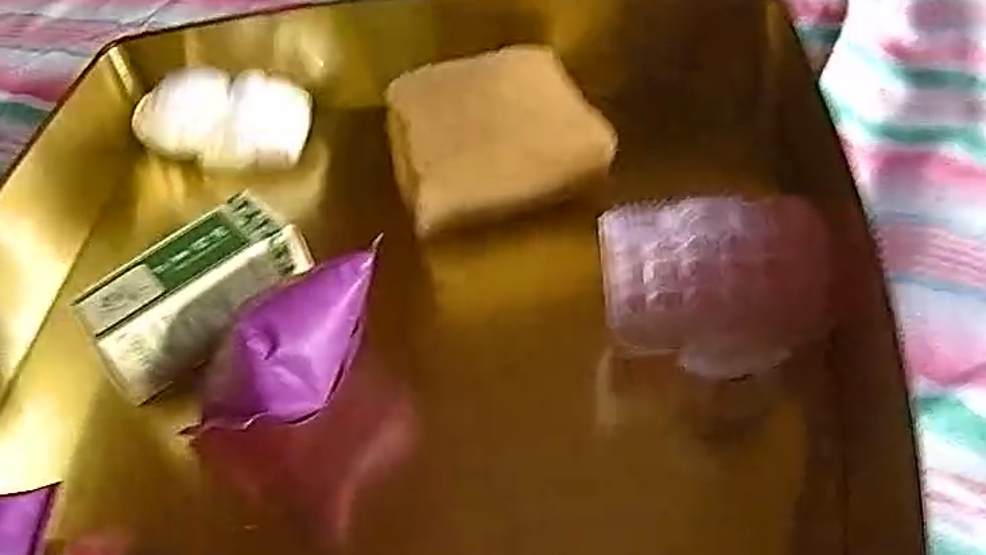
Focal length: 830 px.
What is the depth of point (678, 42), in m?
0.276
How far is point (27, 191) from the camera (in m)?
0.285
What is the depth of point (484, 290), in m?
0.264
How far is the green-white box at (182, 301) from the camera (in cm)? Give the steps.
Actual size ≈ 7.2 cm
Endpoints: (100, 360), (292, 223)
Apparent size = √((292 - 100)² + (360 - 223)²) = 236 px
Distance from the camera = focal length × actual size / apparent size = 830 × 7.2 / 236 = 25.3 cm
